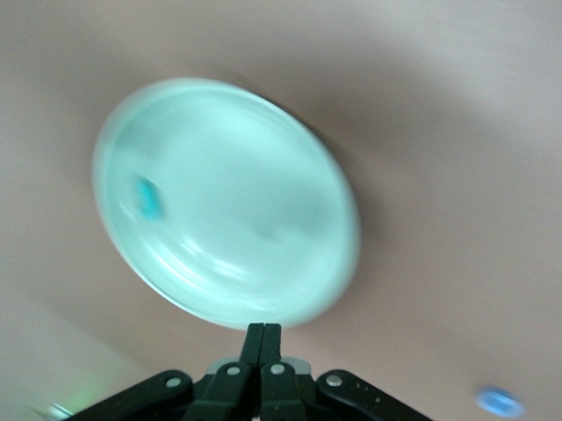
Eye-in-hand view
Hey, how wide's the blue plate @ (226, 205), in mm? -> 233
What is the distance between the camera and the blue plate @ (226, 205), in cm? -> 27.0
